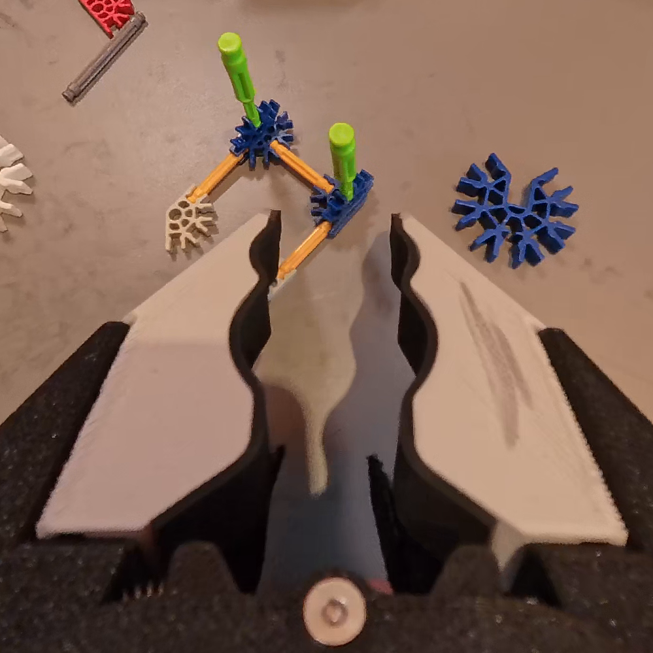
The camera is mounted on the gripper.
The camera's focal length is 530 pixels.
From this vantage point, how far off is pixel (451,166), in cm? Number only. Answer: 16.8
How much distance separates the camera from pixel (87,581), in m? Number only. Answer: 0.061
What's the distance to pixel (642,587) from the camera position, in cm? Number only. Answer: 6.0
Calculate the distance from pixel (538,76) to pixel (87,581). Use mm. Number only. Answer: 192
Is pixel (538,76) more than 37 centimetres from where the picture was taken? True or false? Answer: false
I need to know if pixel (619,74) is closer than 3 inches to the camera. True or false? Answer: false
